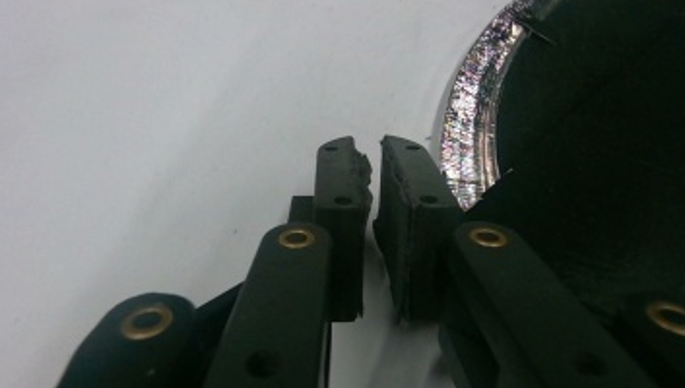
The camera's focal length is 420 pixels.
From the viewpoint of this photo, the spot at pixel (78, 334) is 11 cm away.
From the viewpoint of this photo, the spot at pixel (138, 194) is 13 cm away.
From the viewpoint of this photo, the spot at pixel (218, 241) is 12 cm away.
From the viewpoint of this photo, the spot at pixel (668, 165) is 12 cm away.
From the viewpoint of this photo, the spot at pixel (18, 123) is 14 cm away.
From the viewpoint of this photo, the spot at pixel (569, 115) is 12 cm away.
